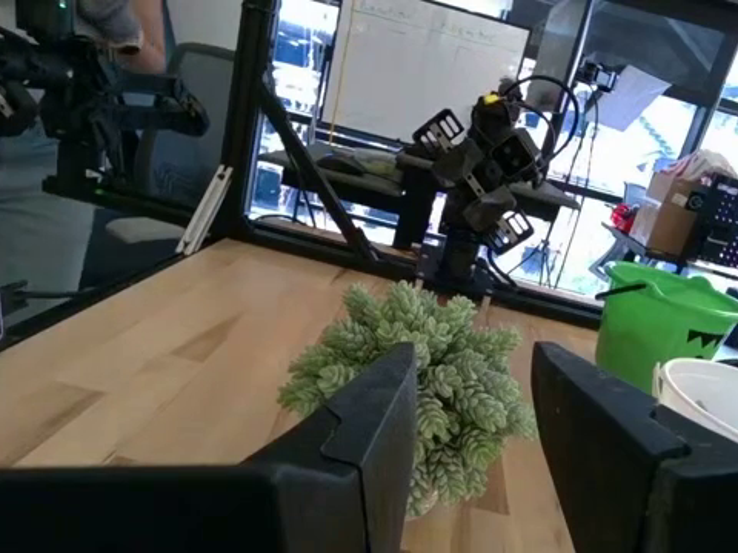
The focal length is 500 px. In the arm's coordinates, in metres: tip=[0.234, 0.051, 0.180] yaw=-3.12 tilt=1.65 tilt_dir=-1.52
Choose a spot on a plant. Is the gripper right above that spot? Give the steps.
Plant: pixel (474, 412)
Where the gripper would land: below the picture
Gap right in the picture ≈ 0.035 m
Gap up in the picture ≈ 0.141 m
Picture right, in the arm's axes = (cos(yaw), sin(yaw)) = (cos(-3.12), sin(-3.12)) = (-1.000, -0.022)
Picture up, in the arm's axes = (-sin(yaw), cos(yaw)) = (0.022, -1.000)
Move = gap right · picture right + gap up · picture up = 0.035 · (-1.000, -0.022) + 0.141 · (0.022, -1.000) = (-0.032, -0.142) m
Goal = tip + move = (0.234, 0.051) + (-0.032, -0.142) = (0.202, -0.091) m
Distance to move = √((-0.032)² + (-0.142)²) = 0.146 m
Lined up (within 0.02 m)? 0.146 ≥ 0.02, so no
